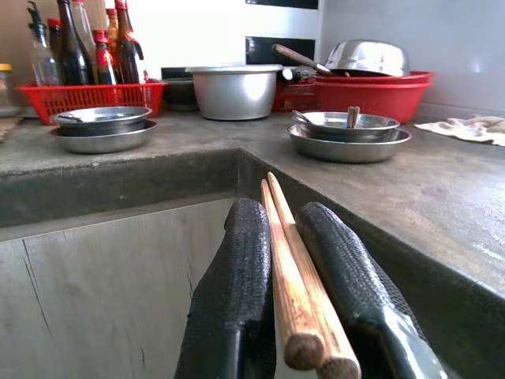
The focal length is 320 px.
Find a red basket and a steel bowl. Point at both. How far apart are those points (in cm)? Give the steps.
Red basket: pixel (50, 100), depth ≈ 68.1 cm
Steel bowl: pixel (235, 92), depth ≈ 72.2 cm
Difference in the image plane ≈ 39.5 cm
Depth difference = 72.2 − 68.1 = 4.1 cm
Total distance = √(difference in the image plane² + depth difference²) = √(39.5² + 4.1²) = 39.7 cm
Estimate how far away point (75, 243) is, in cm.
47.3
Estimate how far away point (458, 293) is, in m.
0.223
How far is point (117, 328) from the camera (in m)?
0.555
